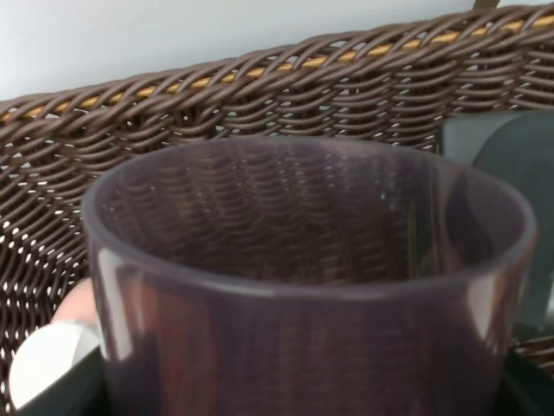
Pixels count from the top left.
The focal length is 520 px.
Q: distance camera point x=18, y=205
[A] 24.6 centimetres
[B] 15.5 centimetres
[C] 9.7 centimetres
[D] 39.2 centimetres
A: A
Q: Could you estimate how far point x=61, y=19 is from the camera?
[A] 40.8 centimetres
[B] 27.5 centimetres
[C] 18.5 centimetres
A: B
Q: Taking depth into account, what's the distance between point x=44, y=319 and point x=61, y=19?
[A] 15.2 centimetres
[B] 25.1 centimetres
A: A
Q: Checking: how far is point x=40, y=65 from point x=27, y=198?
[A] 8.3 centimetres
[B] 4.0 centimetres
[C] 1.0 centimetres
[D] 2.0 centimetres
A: A
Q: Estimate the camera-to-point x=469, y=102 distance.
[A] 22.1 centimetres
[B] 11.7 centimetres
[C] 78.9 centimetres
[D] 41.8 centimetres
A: A
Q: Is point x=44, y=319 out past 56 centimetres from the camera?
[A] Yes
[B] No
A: B
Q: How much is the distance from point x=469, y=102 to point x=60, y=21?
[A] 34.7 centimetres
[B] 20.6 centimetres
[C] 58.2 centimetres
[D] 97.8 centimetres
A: B
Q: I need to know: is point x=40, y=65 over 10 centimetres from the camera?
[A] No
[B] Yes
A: B
